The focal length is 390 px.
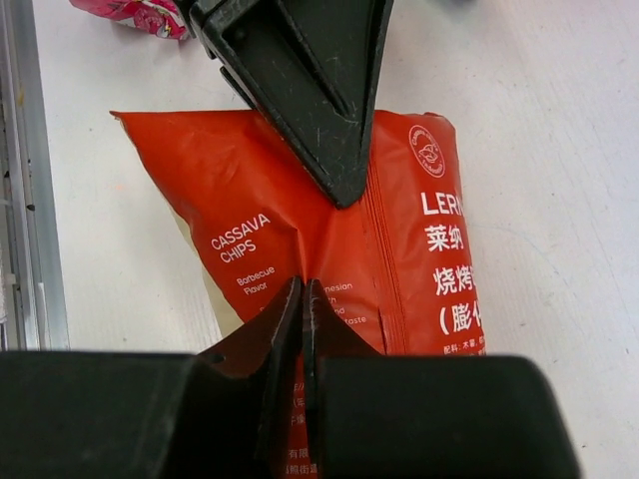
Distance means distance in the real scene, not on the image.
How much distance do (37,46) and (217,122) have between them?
0.305 m

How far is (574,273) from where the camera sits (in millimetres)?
270

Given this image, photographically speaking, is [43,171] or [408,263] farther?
[43,171]

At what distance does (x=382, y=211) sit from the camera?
162 mm

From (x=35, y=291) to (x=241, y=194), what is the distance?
0.797 ft

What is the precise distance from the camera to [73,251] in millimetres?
293

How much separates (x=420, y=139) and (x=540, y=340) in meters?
0.177

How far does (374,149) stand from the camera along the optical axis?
164mm

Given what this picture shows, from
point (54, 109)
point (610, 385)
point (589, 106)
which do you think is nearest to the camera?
point (610, 385)

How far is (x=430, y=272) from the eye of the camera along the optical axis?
0.541ft

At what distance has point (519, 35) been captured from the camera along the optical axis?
0.310m

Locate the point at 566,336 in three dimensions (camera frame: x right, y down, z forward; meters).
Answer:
(0.167, 0.062, 0.262)

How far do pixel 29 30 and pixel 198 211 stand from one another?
33.7 centimetres

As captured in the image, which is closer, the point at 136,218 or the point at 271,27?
the point at 271,27

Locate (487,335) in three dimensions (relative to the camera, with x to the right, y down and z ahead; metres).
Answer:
(0.114, 0.061, 0.265)

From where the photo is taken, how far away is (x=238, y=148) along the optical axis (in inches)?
5.98

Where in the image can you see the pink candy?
[135,11]

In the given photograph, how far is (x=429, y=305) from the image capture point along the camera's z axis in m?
0.164
